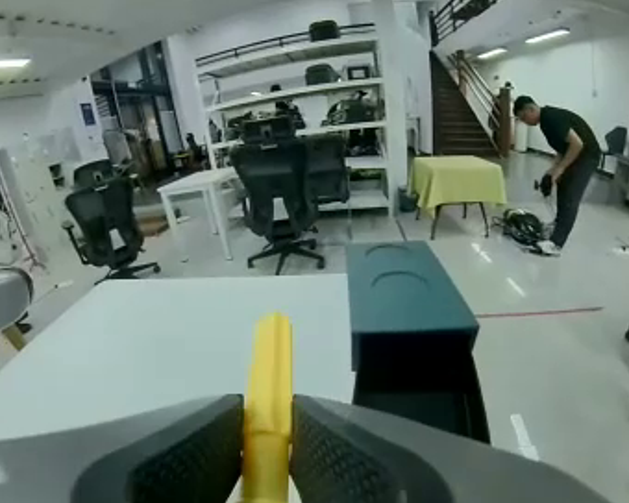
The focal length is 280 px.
Input: What's the depth of point (363, 239) in this frame? Tell me briefly.
Output: Roughly 2.69 m.
Input: Give the depth of point (49, 213) relative to the camera. Tell me briefly.
Output: Looks like 3.10 m.
Input: Which one is closer up, point (163, 139) or point (148, 217)? Tell me briefly.
Output: Point (148, 217) is closer to the camera.
Input: Measured from the camera, is point (335, 137) farther than point (285, 117)?
Output: yes
Input: Is point (339, 52) more distant from the camera than 6 m?
Output: no
